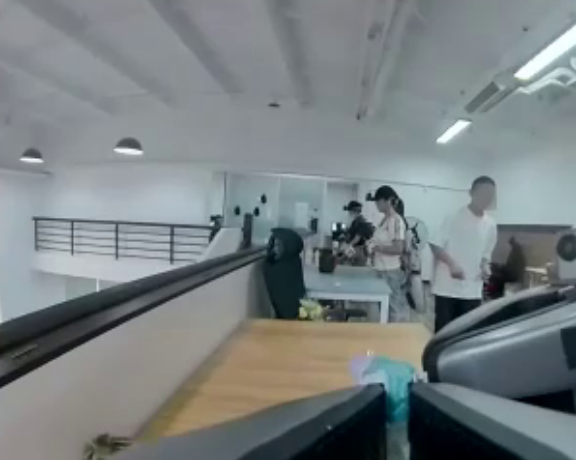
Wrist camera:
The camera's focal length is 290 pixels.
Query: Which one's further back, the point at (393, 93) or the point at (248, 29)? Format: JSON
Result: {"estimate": "point at (393, 93)"}
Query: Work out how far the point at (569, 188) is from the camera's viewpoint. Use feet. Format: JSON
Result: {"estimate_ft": 9.3}
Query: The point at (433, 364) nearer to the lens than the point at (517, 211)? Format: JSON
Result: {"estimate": true}
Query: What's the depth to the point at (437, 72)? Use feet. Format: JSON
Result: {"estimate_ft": 11.6}
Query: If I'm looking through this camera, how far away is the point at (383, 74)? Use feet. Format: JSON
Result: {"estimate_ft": 12.3}
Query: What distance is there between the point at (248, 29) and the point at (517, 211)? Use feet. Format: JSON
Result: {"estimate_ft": 17.3}
